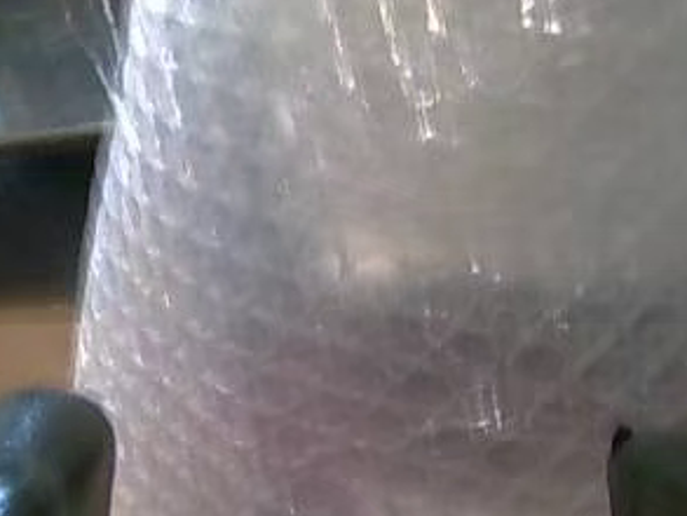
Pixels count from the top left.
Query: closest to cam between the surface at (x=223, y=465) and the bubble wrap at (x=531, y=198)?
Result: That would be the bubble wrap at (x=531, y=198).
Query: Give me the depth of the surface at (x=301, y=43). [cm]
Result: Roughly 14.0 centimetres.
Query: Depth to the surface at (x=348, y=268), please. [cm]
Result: I'd estimate 15.0 centimetres.
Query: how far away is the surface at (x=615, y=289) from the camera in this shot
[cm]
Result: Depth: 14.0 centimetres.
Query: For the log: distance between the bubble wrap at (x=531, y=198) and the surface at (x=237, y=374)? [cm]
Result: Somewhere around 6.1 centimetres.
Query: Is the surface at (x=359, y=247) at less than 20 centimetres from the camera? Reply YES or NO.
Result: YES
